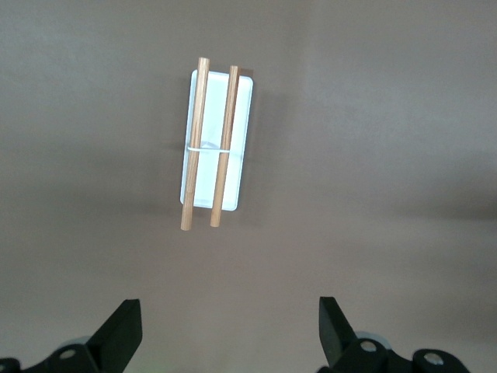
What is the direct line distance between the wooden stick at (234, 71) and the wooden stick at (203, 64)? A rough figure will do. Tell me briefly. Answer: Around 0.05 meters.
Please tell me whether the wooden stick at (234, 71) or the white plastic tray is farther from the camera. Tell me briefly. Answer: The white plastic tray, I'd say.
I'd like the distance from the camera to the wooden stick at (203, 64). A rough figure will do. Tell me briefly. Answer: Roughly 0.39 meters from the viewpoint.
